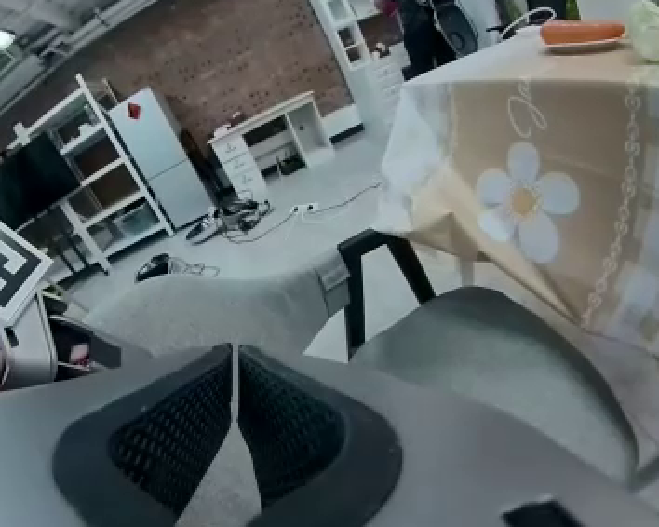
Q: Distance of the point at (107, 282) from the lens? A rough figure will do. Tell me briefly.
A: About 2.3 m from the camera.
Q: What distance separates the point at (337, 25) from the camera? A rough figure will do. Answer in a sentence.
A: It's about 2.5 m away.
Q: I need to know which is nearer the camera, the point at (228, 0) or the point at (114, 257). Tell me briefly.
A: The point at (228, 0), I think.
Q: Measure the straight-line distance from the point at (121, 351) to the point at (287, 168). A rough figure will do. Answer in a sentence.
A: I get 3.0 m.
